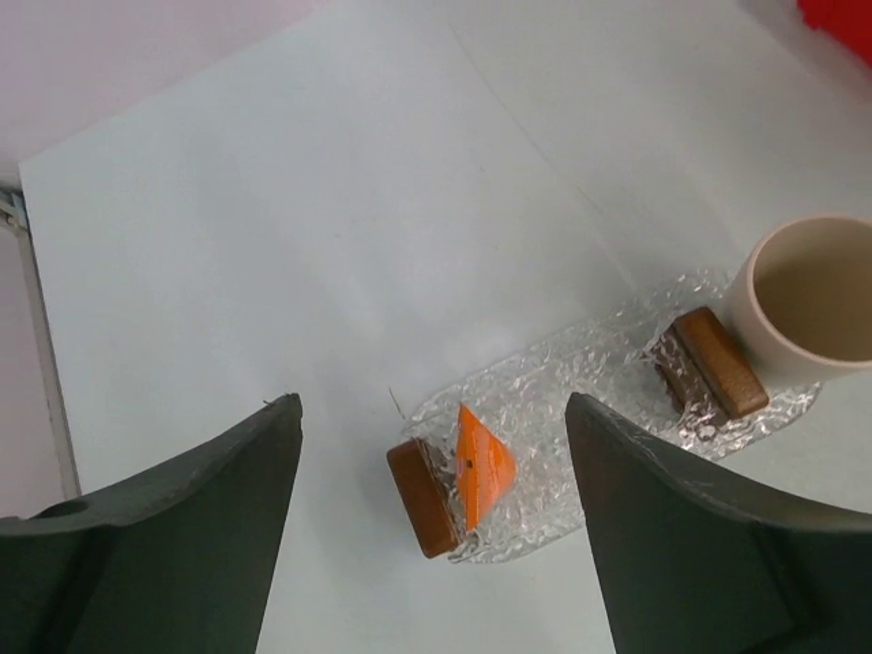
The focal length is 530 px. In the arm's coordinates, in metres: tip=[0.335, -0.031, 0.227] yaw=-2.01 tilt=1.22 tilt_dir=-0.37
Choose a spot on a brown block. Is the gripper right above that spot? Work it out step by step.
Brown block: at (423, 493)
Where the gripper would land: (462, 425)
Error right in the picture ≈ -0.033 m
Error up in the picture ≈ -0.022 m
Picture right, in the arm's axes = (cos(yaw), sin(yaw)) = (cos(-2.01), sin(-2.01)) = (-0.425, -0.905)
Picture up, in the arm's axes = (-sin(yaw), cos(yaw)) = (0.905, -0.425)
Move = error right × picture right + error up × picture up = -0.033 × (-0.425, -0.905) + (-0.022) × (0.905, -0.425) = (-0.006, 0.039) m
Goal = tip + move = (0.335, -0.031) + (-0.006, 0.039) = (0.329, 0.008) m
Length of the move = √((-0.006)² + 0.039²) = 0.039 m
Lined up (within 0.02 m)? 0.039 ≥ 0.02, so no
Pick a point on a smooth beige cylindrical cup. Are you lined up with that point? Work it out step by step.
Smooth beige cylindrical cup: at (797, 307)
Where the gripper would land: (462, 425)
Error right in the picture ≈ 0.185 m
Error up in the picture ≈ 0.081 m
Picture right, in the arm's axes = (cos(yaw), sin(yaw)) = (cos(-2.01), sin(-2.01)) = (-0.425, -0.905)
Picture up, in the arm's axes = (-sin(yaw), cos(yaw)) = (0.905, -0.425)
Move = error right × picture right + error up × picture up = 0.185 × (-0.425, -0.905) + 0.081 × (0.905, -0.425) = (-0.005, -0.202) m
Goal = tip + move = (0.335, -0.031) + (-0.005, -0.202) = (0.330, -0.233) m
Length of the move = √((-0.005)² + (-0.202)²) = 0.202 m
Lined up (within 0.02 m)? 0.202 ≥ 0.02, so no
